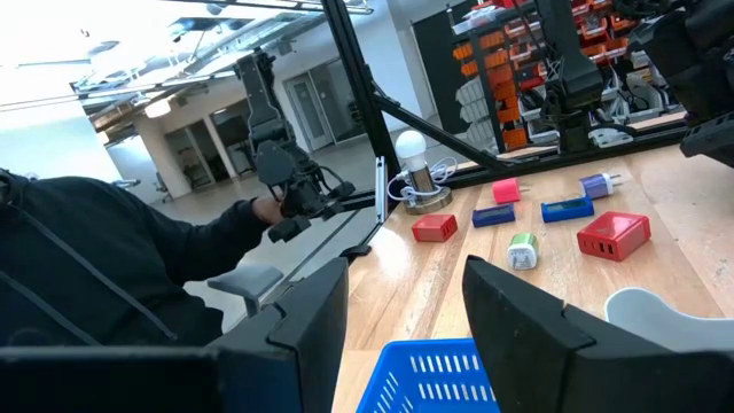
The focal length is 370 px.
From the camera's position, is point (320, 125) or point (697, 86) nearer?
point (697, 86)

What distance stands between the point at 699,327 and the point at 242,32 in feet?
16.943

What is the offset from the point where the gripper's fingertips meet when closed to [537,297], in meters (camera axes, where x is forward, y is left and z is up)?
(-0.032, -0.024, 0.000)

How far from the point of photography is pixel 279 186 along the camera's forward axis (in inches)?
22.56

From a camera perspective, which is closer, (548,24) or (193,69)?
(548,24)

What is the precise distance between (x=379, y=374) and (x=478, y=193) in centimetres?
49.8

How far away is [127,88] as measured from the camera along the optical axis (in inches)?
168.28

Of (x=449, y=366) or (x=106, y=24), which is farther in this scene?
(x=106, y=24)

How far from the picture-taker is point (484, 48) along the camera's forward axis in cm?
245.2

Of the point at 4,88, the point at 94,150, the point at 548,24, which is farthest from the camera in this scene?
the point at 94,150

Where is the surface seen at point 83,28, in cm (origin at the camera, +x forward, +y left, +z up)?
(371.7, 288.3, 182.8)

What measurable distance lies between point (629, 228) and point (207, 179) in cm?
487.9

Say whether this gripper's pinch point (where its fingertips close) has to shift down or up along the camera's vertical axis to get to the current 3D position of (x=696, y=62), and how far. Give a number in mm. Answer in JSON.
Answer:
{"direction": "up", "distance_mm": 181}

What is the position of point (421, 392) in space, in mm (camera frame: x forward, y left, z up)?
(295, -42, -146)

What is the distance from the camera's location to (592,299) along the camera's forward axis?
1.131 feet

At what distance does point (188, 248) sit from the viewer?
2.140 feet

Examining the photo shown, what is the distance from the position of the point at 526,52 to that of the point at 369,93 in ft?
6.538

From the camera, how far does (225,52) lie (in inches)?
180.12

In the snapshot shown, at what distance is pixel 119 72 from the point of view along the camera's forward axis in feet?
14.301

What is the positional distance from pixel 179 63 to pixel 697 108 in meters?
5.093

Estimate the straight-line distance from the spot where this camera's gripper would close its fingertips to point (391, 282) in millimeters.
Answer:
403

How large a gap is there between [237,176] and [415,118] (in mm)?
4327

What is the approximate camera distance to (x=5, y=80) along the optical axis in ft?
11.899

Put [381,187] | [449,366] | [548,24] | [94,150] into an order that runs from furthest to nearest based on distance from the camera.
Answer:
[94,150]
[381,187]
[548,24]
[449,366]

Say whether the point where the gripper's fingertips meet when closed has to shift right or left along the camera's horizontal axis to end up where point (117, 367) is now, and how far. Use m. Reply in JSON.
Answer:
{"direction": "left", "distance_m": 0.035}

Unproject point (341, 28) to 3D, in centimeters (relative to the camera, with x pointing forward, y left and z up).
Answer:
(72.3, 5.4, 35.3)

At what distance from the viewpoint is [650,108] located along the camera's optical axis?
6.294ft
